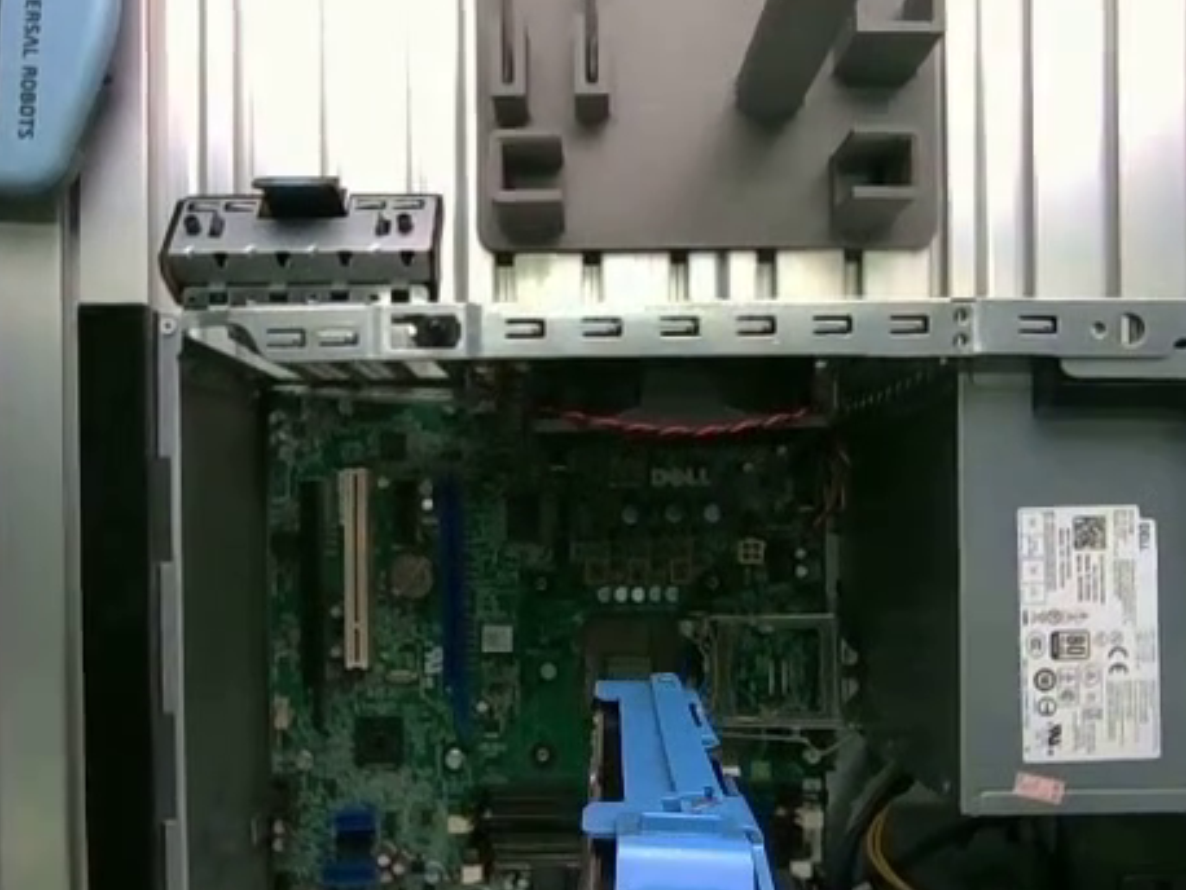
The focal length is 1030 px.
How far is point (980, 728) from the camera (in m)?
0.309
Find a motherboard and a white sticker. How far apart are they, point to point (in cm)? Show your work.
Motherboard: pixel (475, 560), depth ≈ 44.7 cm
White sticker: pixel (1091, 650), depth ≈ 30.8 cm
Gap across the image ≈ 20.4 cm
Depth gap = 44.7 - 30.8 = 13.9 cm
Straight-line distance = √(gap across the image² + depth gap²) = √(20.4² + 13.9²) = 24.7 cm
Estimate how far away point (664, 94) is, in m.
0.456
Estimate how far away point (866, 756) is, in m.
0.457
